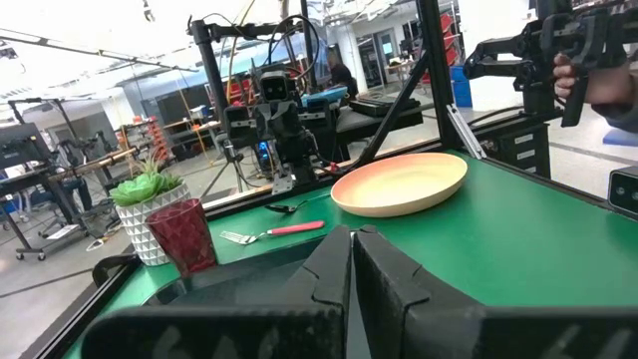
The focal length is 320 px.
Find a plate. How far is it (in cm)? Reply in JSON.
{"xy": [404, 183], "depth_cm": 67.5}
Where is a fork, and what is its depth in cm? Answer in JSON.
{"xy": [242, 239], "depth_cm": 68.6}
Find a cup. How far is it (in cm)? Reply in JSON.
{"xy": [177, 225], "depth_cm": 50.1}
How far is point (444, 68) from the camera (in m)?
0.748
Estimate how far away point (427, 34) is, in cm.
71.8
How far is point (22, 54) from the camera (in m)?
4.339
